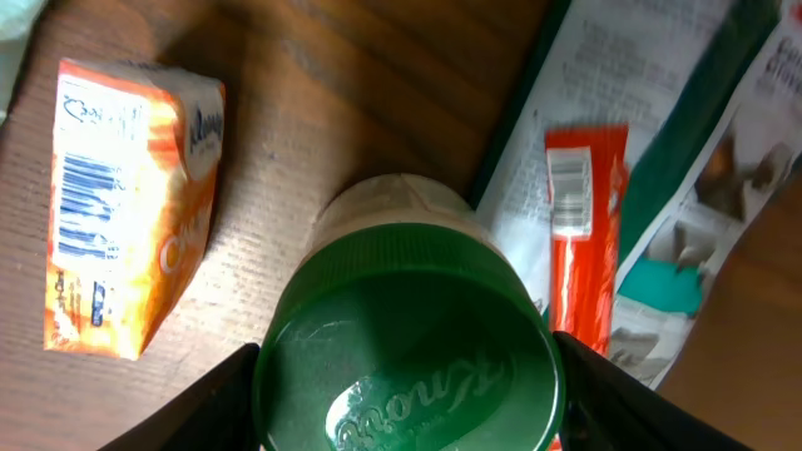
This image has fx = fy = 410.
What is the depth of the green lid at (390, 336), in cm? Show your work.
Physical span: about 5.4 cm
Edges: (267, 336), (549, 336)
Apparent span = 549 - 267 = 282 px
Distance = focal length * physical span / apparent span = 410 * 5.4 / 282 = 7.9 cm
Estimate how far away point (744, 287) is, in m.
0.202
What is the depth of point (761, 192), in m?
0.164
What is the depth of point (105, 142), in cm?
8.9
